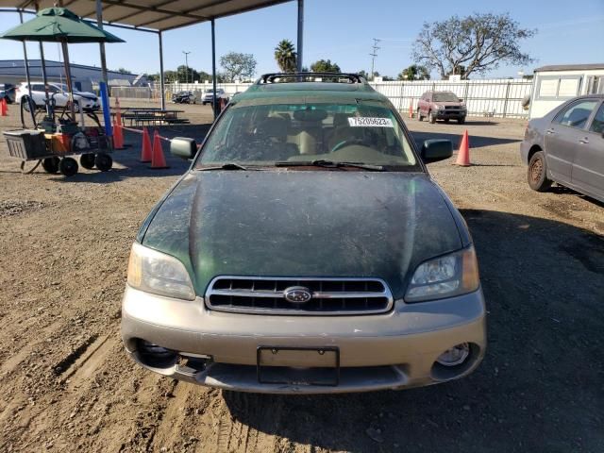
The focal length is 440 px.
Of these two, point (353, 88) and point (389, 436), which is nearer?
point (389, 436)

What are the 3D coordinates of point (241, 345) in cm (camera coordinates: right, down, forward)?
(-27, 52, 190)

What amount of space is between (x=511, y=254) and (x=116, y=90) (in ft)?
213

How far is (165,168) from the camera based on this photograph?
9852 millimetres

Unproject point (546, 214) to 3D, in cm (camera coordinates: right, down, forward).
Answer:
(349, -17, 623)

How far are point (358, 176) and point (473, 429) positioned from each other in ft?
5.40

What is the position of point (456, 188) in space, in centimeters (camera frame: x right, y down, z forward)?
(278, -69, 788)

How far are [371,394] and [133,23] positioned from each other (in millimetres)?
21452

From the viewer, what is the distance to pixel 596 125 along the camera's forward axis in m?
5.93

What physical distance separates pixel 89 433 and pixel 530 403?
238cm

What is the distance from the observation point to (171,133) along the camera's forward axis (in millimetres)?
17109

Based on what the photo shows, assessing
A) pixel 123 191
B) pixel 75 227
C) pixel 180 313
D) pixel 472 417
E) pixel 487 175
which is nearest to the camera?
pixel 180 313

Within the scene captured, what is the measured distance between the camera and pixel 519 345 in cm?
301

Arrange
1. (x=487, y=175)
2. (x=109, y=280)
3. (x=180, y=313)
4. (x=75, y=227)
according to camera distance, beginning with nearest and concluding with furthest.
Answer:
1. (x=180, y=313)
2. (x=109, y=280)
3. (x=75, y=227)
4. (x=487, y=175)

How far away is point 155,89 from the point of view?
5881 centimetres

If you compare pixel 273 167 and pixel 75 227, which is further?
pixel 75 227

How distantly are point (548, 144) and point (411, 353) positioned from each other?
626 cm

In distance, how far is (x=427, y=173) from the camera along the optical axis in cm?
316

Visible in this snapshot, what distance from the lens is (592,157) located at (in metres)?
5.81

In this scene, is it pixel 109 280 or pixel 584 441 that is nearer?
pixel 584 441

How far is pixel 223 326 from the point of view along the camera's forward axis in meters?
1.92

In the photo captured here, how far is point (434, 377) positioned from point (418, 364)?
6.2 inches

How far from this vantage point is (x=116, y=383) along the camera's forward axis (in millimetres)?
2592
